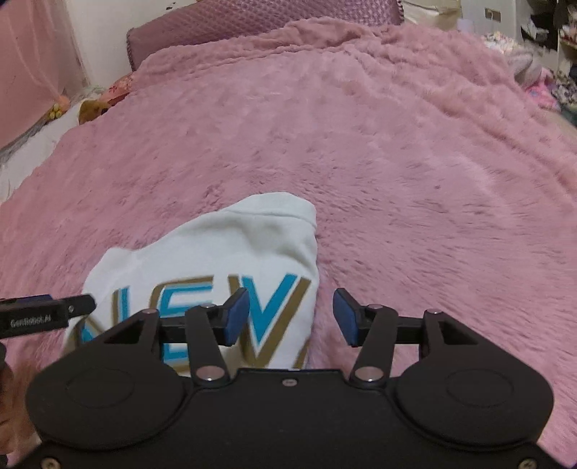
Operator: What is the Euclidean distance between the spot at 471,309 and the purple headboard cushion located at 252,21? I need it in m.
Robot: 1.944 meters
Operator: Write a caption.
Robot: An open black and blue gripper above a white printed cloth on a pink-covered bed.
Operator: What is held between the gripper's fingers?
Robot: Nothing; the fingers are open.
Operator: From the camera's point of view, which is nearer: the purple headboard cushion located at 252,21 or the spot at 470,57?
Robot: The spot at 470,57
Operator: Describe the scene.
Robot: A black gripper with blue fingertips is open over a bed covered by a fuzzy pink blanket. A white cloth item with blue and brown lettering lies on the blanket. A mauve woven-textured headboard and some household clutter are visible in the background.
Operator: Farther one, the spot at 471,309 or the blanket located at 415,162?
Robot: The blanket located at 415,162
